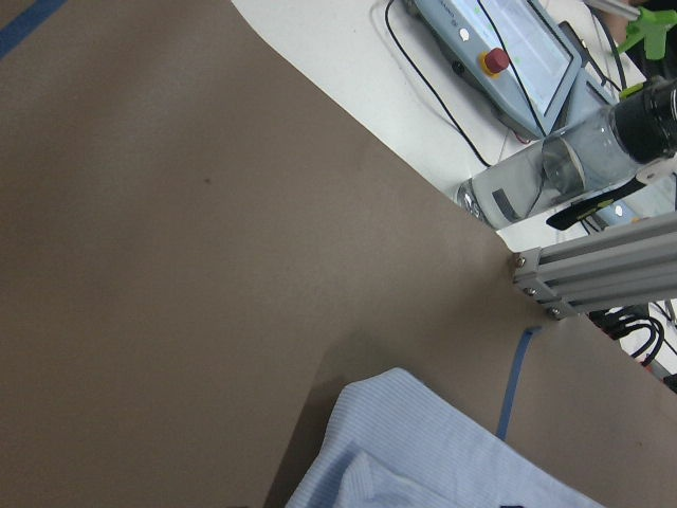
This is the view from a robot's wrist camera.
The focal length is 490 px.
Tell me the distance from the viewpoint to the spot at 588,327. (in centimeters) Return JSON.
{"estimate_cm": 46.6}
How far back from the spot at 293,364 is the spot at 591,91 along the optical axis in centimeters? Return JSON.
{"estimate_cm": 45.6}
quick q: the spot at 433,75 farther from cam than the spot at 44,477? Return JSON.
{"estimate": true}
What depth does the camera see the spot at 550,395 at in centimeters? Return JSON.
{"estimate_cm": 41.4}
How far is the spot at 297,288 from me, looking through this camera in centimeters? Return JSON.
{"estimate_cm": 30.8}
